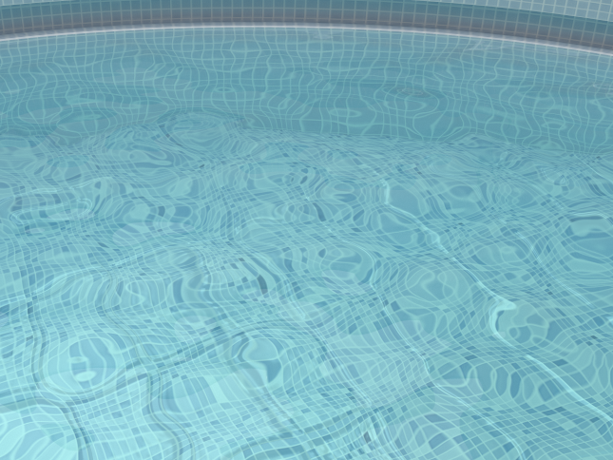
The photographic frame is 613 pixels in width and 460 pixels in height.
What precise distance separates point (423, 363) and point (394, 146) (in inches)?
37.4

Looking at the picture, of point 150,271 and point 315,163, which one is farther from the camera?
point 315,163

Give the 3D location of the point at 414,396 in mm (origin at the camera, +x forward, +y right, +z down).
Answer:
(1600, 204, 314)

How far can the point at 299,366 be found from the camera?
5.44ft

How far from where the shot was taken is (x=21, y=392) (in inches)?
61.5

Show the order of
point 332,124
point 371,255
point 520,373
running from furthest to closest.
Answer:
point 332,124 → point 371,255 → point 520,373

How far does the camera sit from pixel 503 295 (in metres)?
1.88

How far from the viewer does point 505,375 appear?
1660mm

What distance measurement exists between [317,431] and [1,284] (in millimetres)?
793

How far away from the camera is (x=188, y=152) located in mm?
2394

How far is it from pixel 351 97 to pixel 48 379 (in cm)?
152

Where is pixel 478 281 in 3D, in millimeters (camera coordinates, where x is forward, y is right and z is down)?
(1922, 391, 117)

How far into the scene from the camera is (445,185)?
2.29 m

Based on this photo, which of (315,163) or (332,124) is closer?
(315,163)

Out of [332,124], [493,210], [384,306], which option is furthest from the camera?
[332,124]

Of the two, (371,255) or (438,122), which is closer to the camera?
(371,255)

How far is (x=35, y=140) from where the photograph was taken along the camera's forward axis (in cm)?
242

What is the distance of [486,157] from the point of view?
2450 millimetres

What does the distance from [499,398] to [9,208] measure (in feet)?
4.15

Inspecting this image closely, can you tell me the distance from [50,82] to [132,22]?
65 centimetres

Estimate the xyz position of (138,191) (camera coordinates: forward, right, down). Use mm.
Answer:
(2198, -439, -101)

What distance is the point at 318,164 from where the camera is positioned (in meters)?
2.37

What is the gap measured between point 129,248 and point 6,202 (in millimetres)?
390
